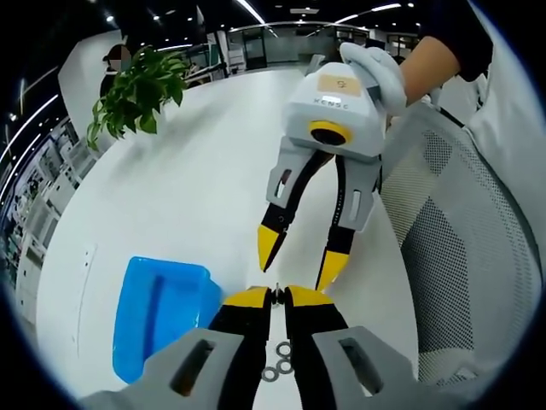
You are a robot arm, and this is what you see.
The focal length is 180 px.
- Depth of the point at 182,84 from the viewer?
- 0.418 metres
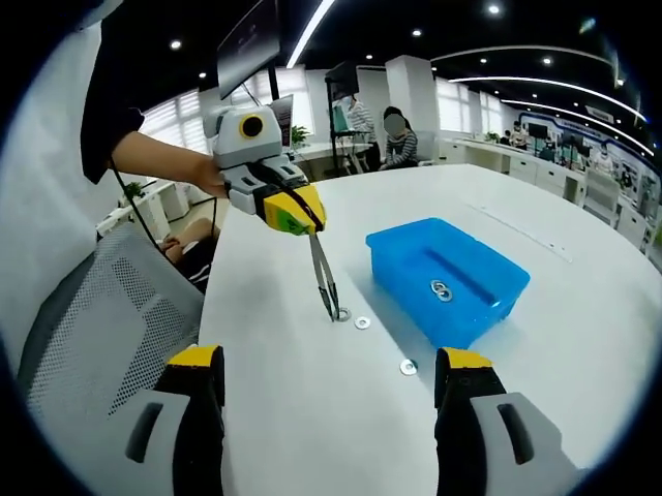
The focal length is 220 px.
- Depth of the washer near 342,313 from the viewer?
- 0.226 metres
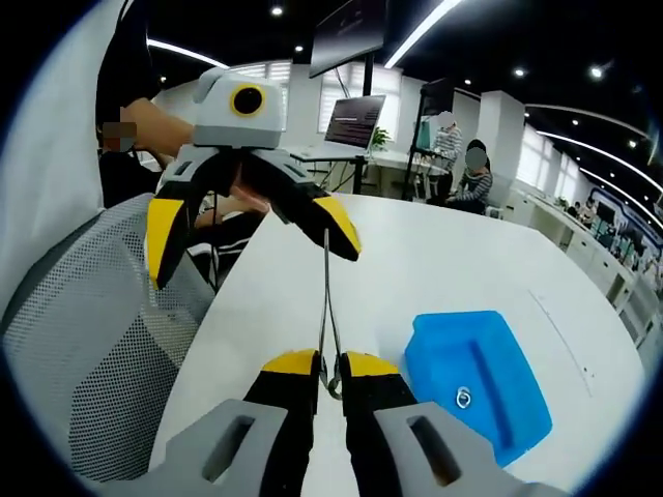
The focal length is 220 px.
- Depth of the point at 228,250 from the viewer?
- 0.770 metres
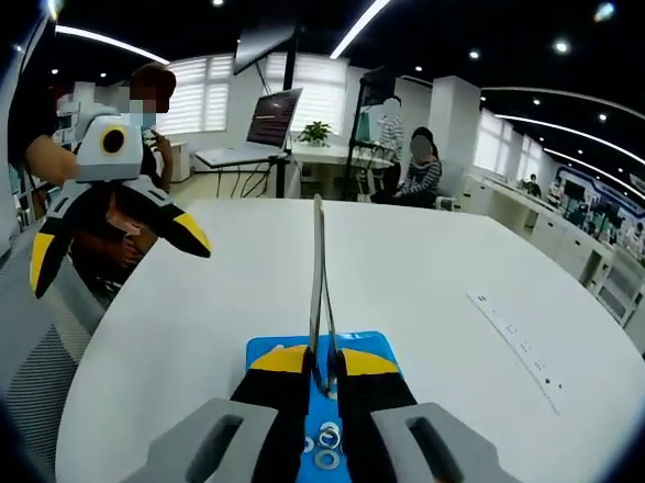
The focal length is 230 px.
- Depth of the point at 470,204 from the viewer?
- 2.731 metres
